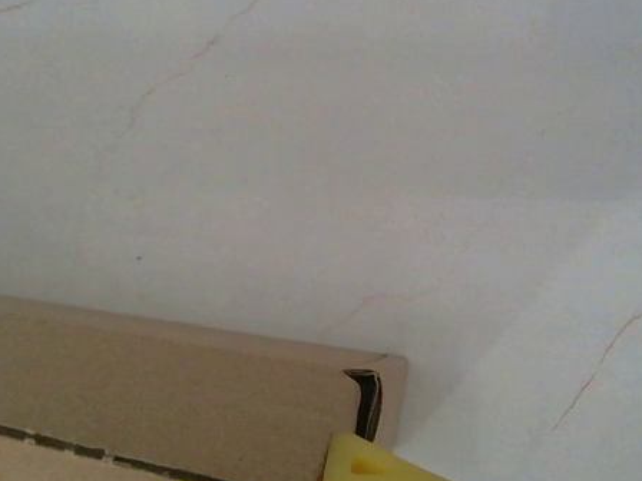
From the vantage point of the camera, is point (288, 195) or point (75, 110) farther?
point (75, 110)

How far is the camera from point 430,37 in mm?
292

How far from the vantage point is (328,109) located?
29.6 cm

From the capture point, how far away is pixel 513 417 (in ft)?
0.836

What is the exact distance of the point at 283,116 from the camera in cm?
30.0

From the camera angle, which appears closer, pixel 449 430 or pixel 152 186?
pixel 449 430

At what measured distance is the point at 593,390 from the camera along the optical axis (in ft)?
0.823

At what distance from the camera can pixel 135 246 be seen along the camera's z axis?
303 mm

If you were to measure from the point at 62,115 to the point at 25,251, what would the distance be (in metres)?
0.081

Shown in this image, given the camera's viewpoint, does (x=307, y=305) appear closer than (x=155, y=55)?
Yes

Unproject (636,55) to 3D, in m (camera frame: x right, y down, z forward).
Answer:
(0.151, -0.088, 0.272)

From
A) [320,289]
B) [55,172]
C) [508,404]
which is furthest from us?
[55,172]

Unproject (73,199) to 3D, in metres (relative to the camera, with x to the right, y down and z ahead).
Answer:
(-0.139, -0.023, 0.315)

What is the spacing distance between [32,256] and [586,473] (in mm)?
304

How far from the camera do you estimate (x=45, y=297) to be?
0.308m

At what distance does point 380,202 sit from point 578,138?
9.8 cm

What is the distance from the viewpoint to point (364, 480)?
0.074 m

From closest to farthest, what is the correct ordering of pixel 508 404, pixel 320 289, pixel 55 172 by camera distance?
1. pixel 508 404
2. pixel 320 289
3. pixel 55 172

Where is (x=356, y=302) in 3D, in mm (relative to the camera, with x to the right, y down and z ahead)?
(17, 31, 277)

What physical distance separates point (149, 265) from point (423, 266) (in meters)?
0.144

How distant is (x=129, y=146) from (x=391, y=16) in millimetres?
158

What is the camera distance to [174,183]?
0.305 metres

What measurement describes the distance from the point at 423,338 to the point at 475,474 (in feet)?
0.216
